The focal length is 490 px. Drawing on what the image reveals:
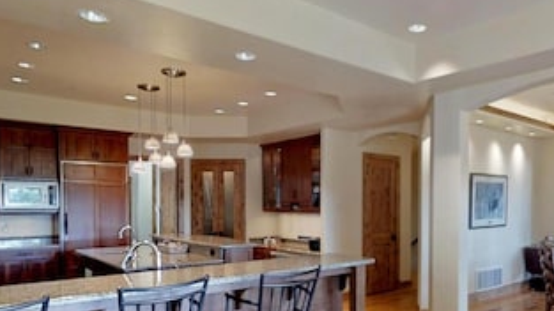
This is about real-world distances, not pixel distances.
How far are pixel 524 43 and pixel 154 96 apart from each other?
469 cm

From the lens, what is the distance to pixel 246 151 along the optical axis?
29.0 ft

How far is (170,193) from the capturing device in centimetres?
984

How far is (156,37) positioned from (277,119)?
4007mm

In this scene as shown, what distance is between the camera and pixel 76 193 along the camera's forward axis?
7.12 metres

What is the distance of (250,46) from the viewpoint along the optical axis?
3.44 metres

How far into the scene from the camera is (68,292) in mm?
2458

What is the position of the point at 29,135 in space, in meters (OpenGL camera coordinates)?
(-3.10, 0.21, -6.97)

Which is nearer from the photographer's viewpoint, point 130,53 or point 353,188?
point 130,53

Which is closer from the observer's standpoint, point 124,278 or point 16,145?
point 124,278

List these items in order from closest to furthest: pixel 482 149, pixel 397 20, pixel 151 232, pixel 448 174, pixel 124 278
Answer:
pixel 124 278
pixel 397 20
pixel 448 174
pixel 482 149
pixel 151 232

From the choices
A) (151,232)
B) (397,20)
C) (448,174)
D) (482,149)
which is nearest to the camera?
(397,20)

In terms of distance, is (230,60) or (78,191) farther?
(78,191)

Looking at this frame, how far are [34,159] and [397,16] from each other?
17.5ft

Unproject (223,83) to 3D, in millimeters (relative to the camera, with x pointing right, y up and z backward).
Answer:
(-548, 782, -5802)

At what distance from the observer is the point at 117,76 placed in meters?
5.68

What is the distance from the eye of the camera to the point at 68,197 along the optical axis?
23.1 ft

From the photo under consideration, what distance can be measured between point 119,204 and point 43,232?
1007mm

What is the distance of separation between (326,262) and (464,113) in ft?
6.83

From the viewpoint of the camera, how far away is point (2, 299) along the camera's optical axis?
2351mm

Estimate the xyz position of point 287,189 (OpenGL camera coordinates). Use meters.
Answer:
(0.21, -0.58, -7.92)

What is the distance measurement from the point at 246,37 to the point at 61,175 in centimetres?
471

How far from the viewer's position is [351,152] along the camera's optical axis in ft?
23.7
